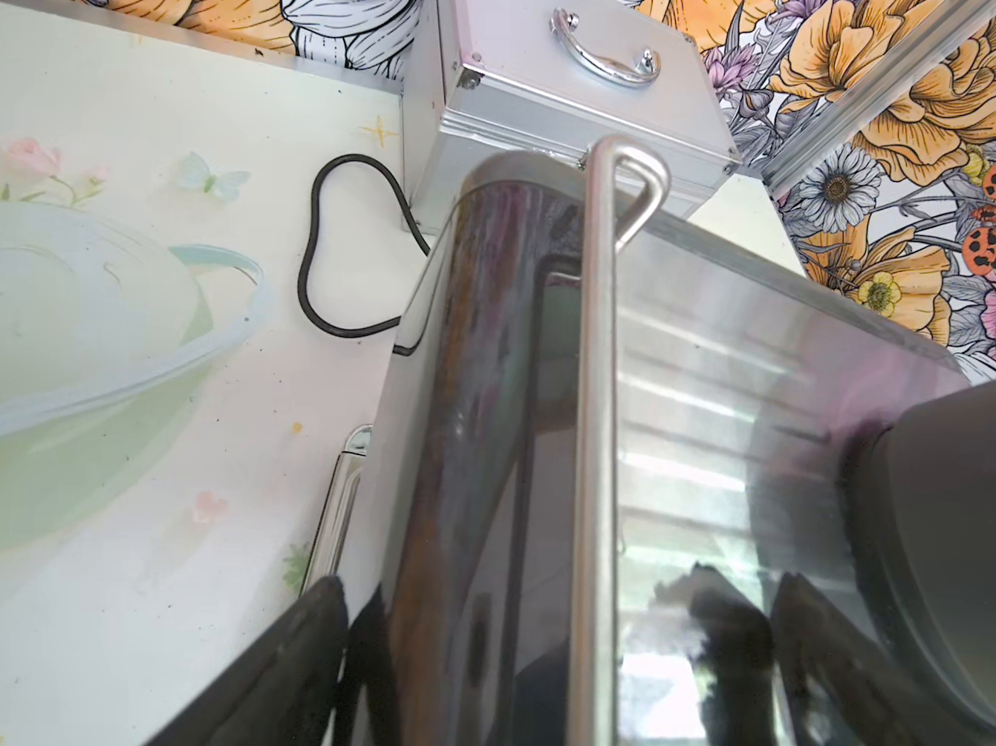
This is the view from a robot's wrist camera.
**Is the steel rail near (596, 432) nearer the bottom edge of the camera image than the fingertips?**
No.

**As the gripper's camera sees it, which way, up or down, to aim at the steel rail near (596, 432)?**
Up.

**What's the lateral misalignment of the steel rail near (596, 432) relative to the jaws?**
Right: 0.2 inches.

